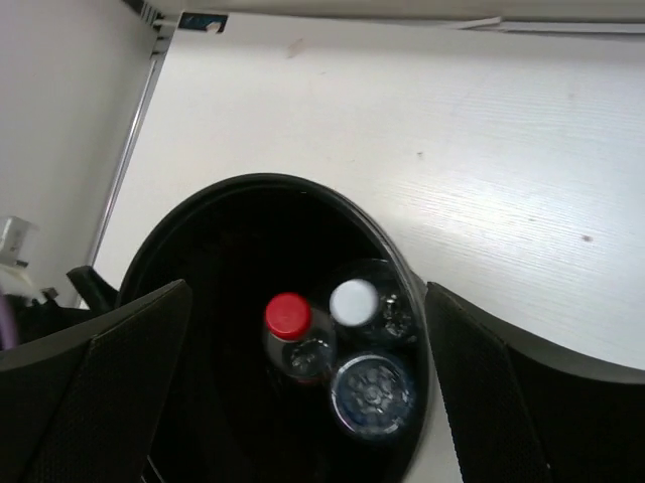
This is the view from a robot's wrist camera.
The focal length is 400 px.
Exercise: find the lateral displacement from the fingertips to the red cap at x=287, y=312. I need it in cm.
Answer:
left 1.8
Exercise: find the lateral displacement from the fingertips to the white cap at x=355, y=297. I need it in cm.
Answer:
right 2.8
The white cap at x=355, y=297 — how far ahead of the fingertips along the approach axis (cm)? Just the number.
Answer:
6.2
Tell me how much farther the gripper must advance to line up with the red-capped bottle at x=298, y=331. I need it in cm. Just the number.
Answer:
4.2
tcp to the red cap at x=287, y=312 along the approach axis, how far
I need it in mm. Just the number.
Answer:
54
